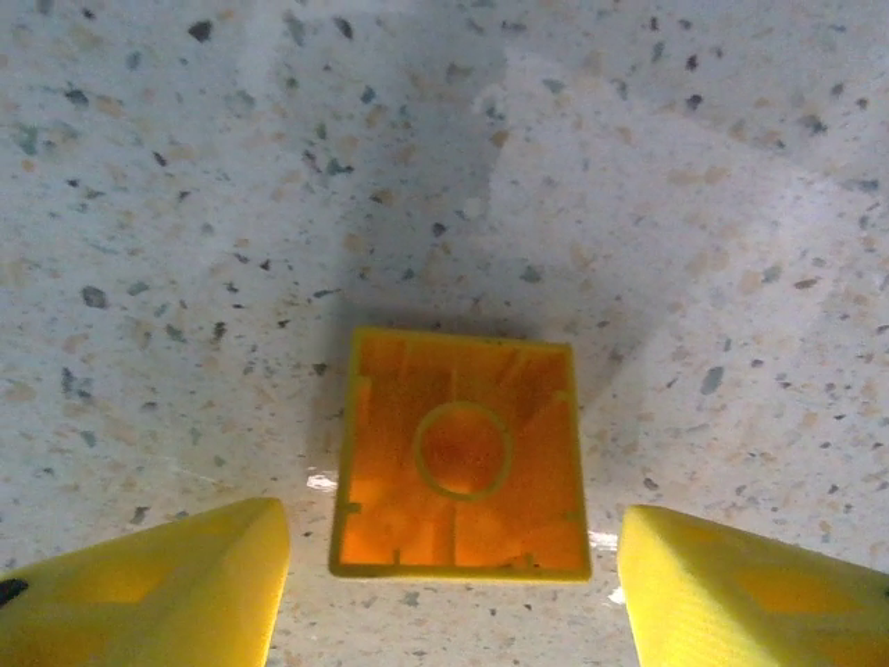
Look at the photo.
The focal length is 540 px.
How wide does the hand have to open to take the upturned yellow-orange lego at pixel (463,456)?
It's about 33 mm across.
